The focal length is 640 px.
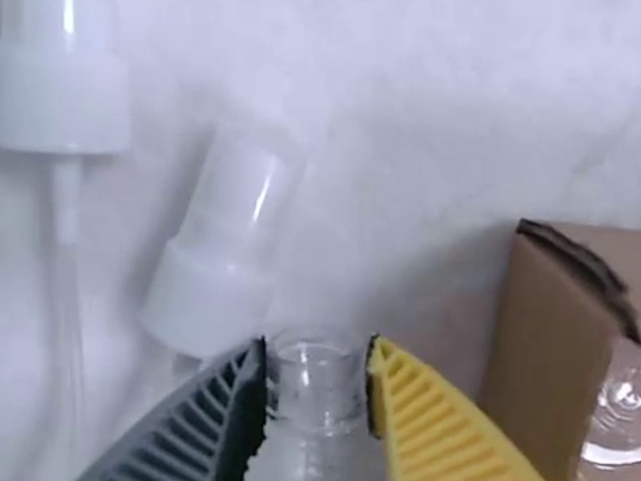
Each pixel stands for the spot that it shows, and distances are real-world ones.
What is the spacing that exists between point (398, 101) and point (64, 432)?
0.363ft

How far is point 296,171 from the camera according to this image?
0.439 ft

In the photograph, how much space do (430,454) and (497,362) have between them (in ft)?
0.182

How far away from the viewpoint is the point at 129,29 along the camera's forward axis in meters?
0.126

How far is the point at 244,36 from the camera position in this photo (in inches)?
4.99

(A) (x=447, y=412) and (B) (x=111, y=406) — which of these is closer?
(A) (x=447, y=412)

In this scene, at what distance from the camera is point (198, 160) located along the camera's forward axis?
5.32 inches

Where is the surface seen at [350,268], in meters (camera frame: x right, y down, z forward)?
(0.007, 0.006, 0.144)

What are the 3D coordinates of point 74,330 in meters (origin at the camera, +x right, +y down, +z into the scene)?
(-0.056, 0.021, 0.147)

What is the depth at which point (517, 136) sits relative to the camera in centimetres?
13.4

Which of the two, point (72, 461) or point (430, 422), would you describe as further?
point (72, 461)

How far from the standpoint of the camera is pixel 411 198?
0.140m

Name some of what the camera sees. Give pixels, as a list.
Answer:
- cardboard box [544, 365]

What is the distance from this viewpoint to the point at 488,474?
89 millimetres

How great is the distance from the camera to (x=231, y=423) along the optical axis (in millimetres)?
102

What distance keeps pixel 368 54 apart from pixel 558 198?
51 mm

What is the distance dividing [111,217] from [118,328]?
0.027m
